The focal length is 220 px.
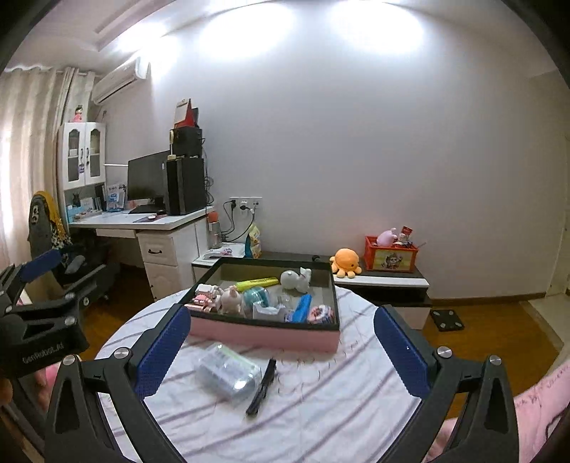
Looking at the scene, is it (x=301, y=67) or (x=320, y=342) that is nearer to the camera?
(x=320, y=342)

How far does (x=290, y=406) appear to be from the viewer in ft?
0.730

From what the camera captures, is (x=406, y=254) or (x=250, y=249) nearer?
(x=406, y=254)

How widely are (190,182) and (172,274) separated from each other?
1.961ft

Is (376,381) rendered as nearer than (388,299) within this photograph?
Yes

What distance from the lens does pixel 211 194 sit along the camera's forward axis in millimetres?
1561

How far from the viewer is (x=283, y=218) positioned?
1.503 metres

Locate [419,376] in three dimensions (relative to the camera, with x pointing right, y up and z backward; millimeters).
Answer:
(52, -50, -59)

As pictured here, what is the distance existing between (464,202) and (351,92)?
1.133 m

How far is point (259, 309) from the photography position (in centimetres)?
34.9

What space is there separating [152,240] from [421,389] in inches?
53.37

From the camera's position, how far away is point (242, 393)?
23.4 cm

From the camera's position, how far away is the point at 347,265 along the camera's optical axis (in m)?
1.198

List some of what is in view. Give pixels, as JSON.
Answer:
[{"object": "clear packet", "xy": [228, 370]}]

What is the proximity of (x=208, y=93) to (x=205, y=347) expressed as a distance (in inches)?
66.88

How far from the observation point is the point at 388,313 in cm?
9.5

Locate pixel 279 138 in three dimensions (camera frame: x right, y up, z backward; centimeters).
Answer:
(-0.3, 70.1, -133.8)

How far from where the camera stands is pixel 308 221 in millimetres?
1473
